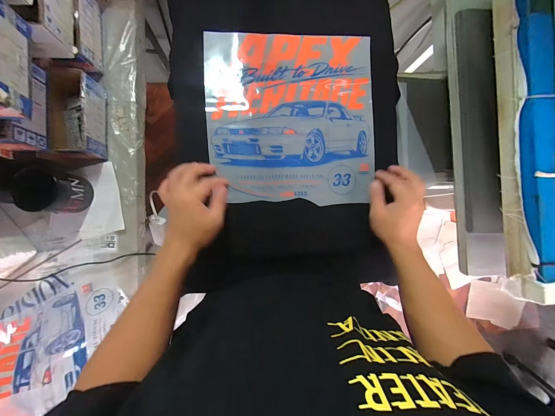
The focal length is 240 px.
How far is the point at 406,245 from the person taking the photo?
1.252ft

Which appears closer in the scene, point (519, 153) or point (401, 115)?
point (519, 153)

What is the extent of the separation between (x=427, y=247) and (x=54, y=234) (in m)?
1.593

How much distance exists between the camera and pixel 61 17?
43.0 centimetres

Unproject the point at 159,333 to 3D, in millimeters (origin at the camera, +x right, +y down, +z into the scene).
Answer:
(-156, 166, 320)

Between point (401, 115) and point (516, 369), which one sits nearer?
point (401, 115)

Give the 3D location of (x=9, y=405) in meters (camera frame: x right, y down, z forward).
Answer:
(-0.444, 0.328, 0.402)

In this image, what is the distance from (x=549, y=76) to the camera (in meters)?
0.355

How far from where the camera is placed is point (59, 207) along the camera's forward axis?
46.3 centimetres

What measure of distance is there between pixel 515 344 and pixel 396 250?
171.3 cm

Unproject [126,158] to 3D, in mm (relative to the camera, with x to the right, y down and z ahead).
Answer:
(-332, -110, 534)

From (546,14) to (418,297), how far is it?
18.25 inches

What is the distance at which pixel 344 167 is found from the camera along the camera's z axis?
17.65 inches

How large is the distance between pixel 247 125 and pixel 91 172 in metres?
0.385

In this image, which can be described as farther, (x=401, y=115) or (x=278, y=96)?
(x=401, y=115)

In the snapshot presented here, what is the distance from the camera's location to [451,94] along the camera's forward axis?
50.4 centimetres

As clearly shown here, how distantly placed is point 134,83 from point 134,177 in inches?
8.47

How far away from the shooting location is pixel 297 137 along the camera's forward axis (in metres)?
0.440

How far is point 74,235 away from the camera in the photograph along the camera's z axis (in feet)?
1.713

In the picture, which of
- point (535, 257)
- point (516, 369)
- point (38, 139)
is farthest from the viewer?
point (516, 369)

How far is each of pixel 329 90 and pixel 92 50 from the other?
49.7cm

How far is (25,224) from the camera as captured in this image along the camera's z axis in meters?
0.526

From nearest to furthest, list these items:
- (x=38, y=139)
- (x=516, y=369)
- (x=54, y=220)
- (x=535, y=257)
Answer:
(x=535, y=257)
(x=38, y=139)
(x=54, y=220)
(x=516, y=369)
